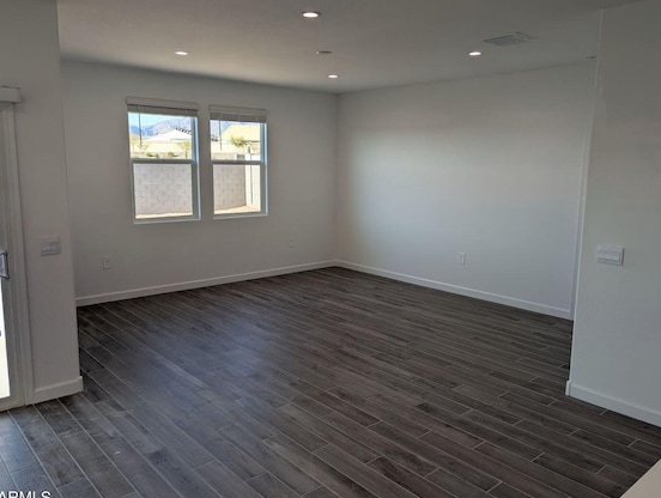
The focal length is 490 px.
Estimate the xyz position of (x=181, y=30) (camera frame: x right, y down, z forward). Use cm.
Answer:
(-116, -170, 376)

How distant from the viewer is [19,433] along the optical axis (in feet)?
9.78

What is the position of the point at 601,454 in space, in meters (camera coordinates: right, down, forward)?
(1.55, 1.17, 2.80)

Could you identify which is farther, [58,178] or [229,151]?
[229,151]

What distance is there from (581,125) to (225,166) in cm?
428

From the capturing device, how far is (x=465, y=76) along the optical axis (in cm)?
564

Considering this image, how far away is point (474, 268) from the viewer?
19.8ft

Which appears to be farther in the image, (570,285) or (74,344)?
(570,285)

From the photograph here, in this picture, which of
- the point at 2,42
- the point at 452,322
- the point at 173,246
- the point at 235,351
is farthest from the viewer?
the point at 173,246

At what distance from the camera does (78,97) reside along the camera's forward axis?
205 inches

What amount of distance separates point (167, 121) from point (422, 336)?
3.93 meters

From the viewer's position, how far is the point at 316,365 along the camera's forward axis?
4.00 metres

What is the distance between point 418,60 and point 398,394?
3201 millimetres

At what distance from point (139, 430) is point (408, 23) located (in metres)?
3.28

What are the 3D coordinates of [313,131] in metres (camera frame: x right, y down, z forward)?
(-0.26, -1.78, 7.28)

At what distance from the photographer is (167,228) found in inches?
238

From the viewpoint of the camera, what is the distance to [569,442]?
2.91 meters

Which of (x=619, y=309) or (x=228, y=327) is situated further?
(x=228, y=327)

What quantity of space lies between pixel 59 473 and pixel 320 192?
5491mm

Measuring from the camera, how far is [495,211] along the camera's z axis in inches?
227

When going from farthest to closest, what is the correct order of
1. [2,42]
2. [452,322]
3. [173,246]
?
[173,246]
[452,322]
[2,42]

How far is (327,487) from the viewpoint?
8.19ft

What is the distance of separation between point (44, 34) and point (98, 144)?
241 cm
